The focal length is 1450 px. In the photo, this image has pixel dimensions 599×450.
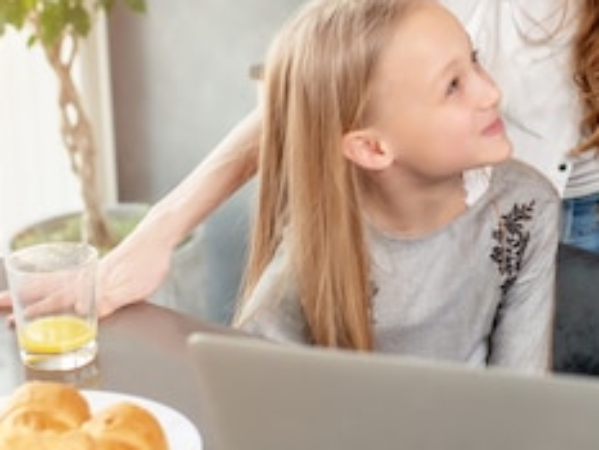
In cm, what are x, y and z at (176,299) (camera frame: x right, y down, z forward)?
(-25, 15, 313)

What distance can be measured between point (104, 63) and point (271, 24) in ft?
1.66

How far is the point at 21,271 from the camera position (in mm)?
1389

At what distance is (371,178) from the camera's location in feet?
5.51

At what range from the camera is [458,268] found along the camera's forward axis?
165 centimetres

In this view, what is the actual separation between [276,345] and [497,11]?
112 cm

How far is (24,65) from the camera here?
12.0ft

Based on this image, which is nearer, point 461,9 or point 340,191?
point 340,191

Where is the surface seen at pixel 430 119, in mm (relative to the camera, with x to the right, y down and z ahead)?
(143, -115, 1591)

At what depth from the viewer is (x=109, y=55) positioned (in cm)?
370

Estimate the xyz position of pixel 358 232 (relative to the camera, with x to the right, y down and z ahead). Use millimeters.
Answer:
(65, 8, 1591)

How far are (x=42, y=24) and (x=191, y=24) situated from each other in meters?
0.70

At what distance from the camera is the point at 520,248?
1.65m

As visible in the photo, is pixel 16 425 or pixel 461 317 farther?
pixel 461 317

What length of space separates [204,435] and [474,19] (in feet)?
2.94

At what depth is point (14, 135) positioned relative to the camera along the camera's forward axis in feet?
12.2

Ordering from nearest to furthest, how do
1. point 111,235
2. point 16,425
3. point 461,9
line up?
1. point 16,425
2. point 461,9
3. point 111,235

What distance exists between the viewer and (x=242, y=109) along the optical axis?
3.50 metres

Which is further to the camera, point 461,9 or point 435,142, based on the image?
point 461,9

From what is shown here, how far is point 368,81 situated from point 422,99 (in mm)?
63

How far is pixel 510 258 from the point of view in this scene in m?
1.65

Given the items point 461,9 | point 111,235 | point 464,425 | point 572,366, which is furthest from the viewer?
point 111,235

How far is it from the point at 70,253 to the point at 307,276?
0.26m
